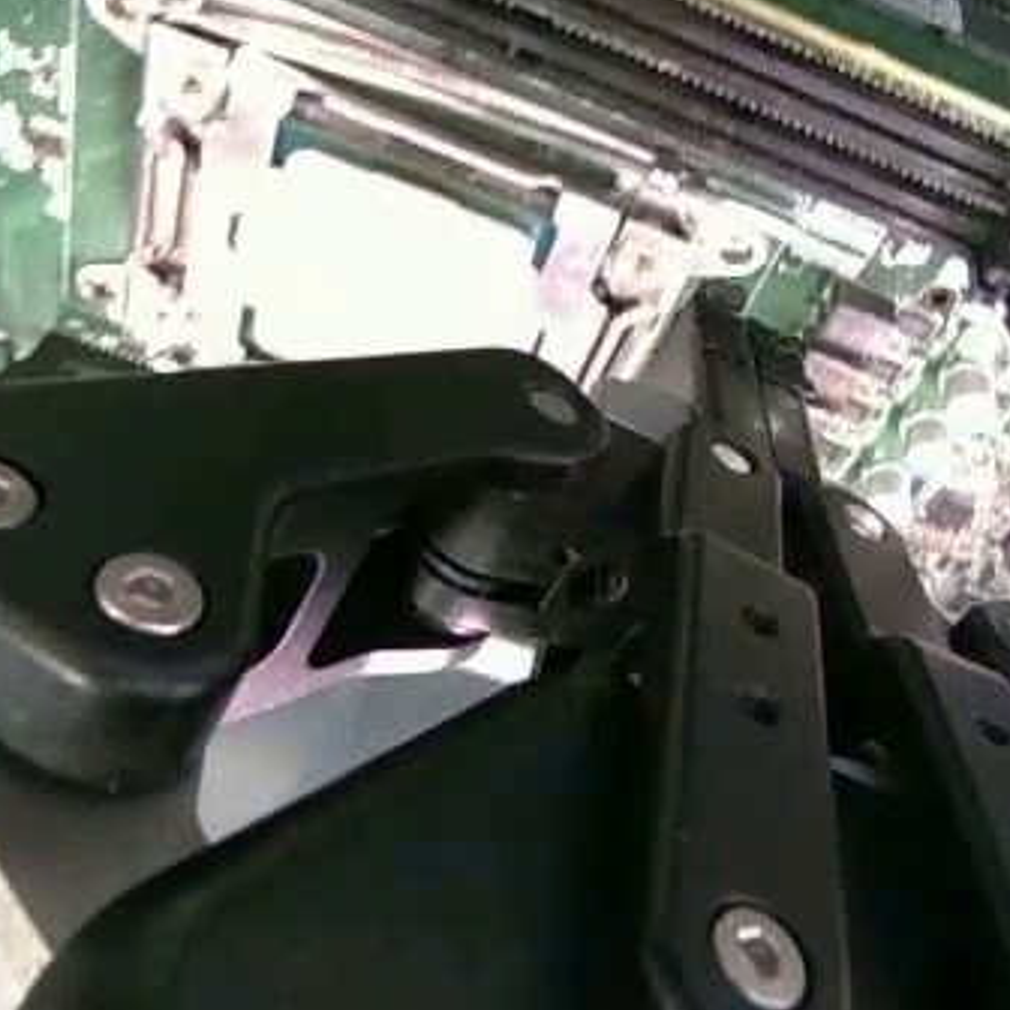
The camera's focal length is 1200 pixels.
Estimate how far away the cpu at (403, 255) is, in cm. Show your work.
Actual size ≈ 4.7 cm
Edges: (238, 255), (530, 255)
Size in the image = 530 − 238 = 292 px
Distance = focal length × actual size / size in the image = 1200 × 4.7 / 292 = 19.3 cm
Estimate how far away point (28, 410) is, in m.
0.08
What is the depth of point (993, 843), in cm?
7.8
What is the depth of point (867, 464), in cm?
21.0
